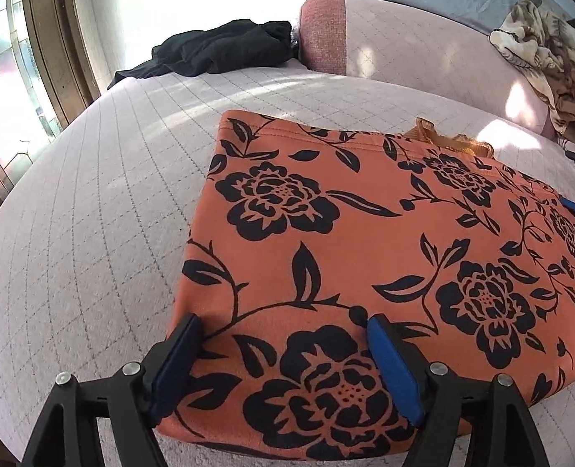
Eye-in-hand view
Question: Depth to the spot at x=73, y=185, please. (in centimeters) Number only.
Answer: 22.1

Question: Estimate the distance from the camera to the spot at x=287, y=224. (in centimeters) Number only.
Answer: 14.2

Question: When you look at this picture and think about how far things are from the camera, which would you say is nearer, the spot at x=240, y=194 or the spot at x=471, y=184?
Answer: spot at x=240, y=194

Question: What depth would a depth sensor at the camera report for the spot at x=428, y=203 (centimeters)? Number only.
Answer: 16.3

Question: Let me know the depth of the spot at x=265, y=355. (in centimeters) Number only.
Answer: 9.8

